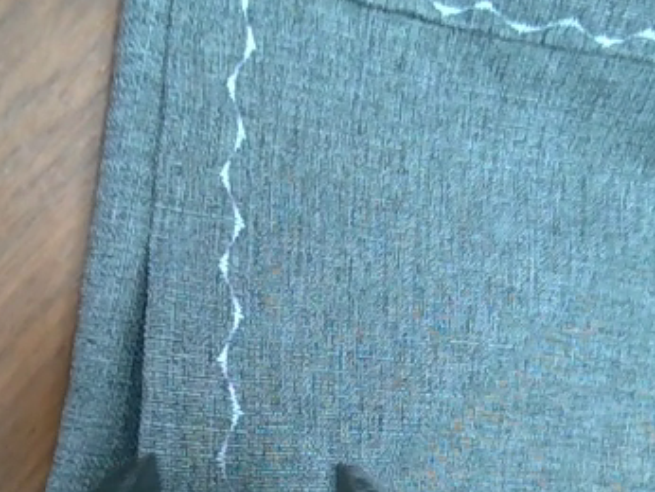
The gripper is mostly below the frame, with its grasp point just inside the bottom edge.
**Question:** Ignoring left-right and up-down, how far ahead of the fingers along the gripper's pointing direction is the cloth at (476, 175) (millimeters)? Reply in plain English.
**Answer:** The remaining forward travel before the fingers are even with the cloth at (476, 175) is 98 millimeters.

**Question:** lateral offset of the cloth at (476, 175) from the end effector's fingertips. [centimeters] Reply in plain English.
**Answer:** The side-to-side move that centers the gripper on the cloth at (476, 175) is 6.4 centimeters right.

